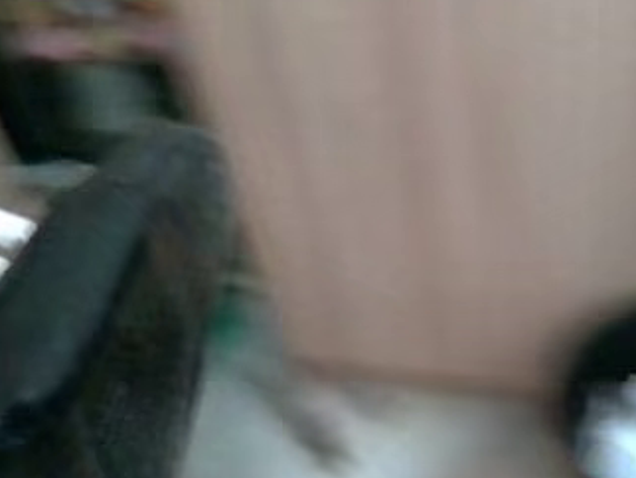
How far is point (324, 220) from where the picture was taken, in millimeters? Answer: Somewhere near 915 millimeters.
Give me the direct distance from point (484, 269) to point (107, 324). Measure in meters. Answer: About 0.831 meters, straight-line.
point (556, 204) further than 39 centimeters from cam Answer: yes
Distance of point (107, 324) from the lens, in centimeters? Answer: That's 6.5 centimeters.
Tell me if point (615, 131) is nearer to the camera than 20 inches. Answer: no
